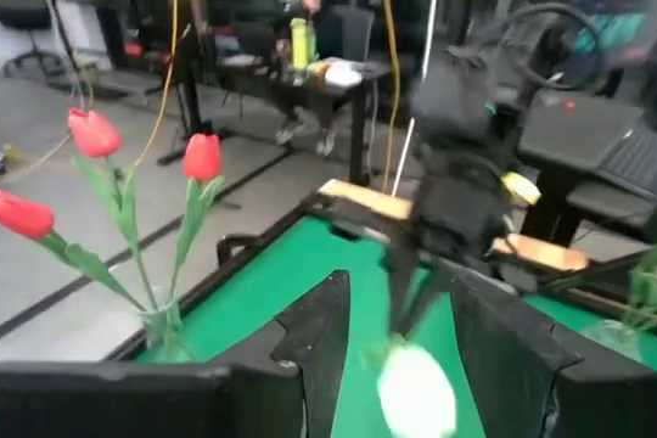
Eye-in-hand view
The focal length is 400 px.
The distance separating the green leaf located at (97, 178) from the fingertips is 43 cm.
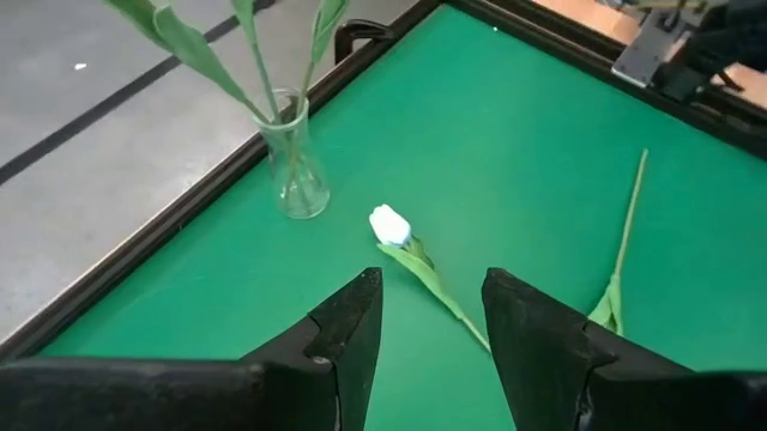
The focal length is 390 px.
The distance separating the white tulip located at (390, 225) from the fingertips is 30 cm.
